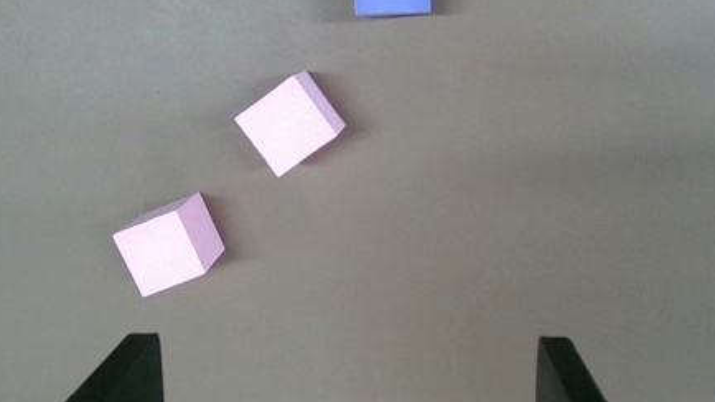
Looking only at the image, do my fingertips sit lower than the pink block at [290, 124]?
Yes.
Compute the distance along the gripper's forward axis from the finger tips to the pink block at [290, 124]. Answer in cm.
35.1 centimetres.
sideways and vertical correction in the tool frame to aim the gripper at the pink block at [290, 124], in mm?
Left by 69 millimetres, then up by 38 millimetres.
